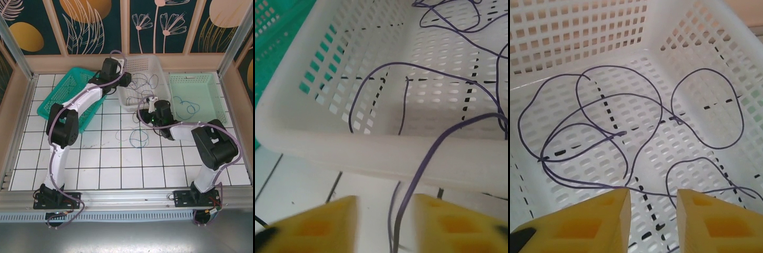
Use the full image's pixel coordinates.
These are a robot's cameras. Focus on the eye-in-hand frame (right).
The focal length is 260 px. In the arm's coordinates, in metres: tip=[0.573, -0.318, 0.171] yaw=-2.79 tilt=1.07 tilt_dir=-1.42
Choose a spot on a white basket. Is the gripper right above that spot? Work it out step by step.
White basket: at (561, 15)
Spot straight below the gripper: (592, 240)
Error right in the picture ≈ -0.061 m
Error up in the picture ≈ 0.176 m
Picture right, in the arm's axes = (cos(yaw), sin(yaw)) = (cos(-2.79), sin(-2.79)) = (-0.939, -0.344)
Picture up, in the arm's axes = (-sin(yaw), cos(yaw)) = (0.344, -0.939)
Move = error right · picture right + error up · picture up = -0.061 · (-0.939, -0.344) + 0.176 · (0.344, -0.939) = (0.118, -0.144) m
Goal = tip + move = (0.573, -0.318) + (0.118, -0.144) = (0.691, -0.462) m
Distance to move = √(0.118² + (-0.144)²) = 0.186 m
Lined up (within 0.02 m)? 0.186 ≥ 0.02, so no
